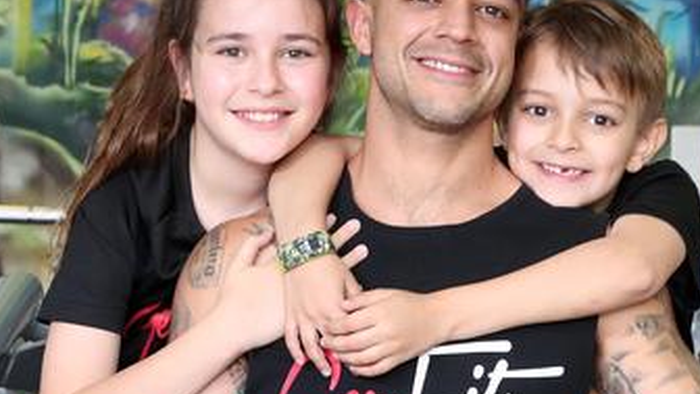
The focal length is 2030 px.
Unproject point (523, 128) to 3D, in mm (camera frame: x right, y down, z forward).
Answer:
(232, -92, 2700)

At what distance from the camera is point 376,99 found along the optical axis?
263 cm

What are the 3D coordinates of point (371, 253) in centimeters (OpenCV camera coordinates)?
(3, 7, 254)

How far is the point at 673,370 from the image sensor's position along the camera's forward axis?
8.38 feet

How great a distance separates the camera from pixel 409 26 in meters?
2.55

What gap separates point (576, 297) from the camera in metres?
2.46

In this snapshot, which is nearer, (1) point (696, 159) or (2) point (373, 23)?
(2) point (373, 23)

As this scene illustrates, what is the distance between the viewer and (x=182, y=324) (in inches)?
102

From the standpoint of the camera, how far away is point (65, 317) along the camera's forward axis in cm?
257

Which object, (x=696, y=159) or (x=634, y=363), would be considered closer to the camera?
(x=634, y=363)

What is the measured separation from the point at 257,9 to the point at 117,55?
54.1 inches

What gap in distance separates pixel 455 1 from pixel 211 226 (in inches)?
18.2

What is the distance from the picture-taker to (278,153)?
2.63 metres

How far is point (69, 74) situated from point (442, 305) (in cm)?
176

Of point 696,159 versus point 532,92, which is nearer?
point 532,92

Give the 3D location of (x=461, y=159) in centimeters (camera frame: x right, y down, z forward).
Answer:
(14, -5, 259)

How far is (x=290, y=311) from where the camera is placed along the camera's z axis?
2.45 meters

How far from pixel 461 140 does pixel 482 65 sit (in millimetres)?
112

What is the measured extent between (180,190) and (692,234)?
0.70 metres

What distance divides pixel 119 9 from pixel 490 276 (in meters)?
1.67

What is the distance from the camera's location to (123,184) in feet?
9.01
